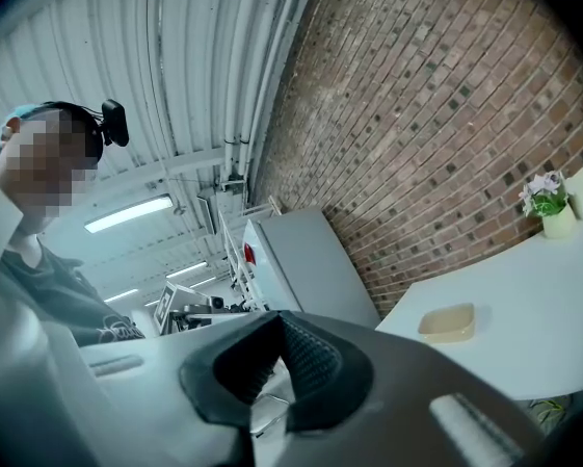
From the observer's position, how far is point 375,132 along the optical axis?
697 mm

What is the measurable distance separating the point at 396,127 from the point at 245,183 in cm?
196.5

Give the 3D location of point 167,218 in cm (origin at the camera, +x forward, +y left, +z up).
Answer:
(227.9, 216.4, 26.2)

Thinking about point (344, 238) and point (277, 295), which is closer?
point (277, 295)

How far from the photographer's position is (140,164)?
130.8 centimetres

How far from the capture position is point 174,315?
16.1cm

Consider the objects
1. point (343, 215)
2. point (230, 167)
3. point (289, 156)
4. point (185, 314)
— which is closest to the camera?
point (185, 314)

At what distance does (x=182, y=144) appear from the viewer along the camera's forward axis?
146.7cm

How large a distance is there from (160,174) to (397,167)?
2181 millimetres

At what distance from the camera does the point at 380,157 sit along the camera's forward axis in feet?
2.403

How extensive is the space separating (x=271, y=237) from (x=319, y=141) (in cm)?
76.0

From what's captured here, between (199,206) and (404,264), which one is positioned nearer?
(404,264)

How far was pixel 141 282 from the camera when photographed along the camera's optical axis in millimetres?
2848

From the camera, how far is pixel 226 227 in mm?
1440

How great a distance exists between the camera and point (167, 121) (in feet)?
3.770

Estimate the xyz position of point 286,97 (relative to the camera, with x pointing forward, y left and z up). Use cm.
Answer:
(110.3, 2.4, 117.2)

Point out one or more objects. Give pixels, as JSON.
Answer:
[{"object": "container", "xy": [447, 322]}]

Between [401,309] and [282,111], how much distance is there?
1674 millimetres
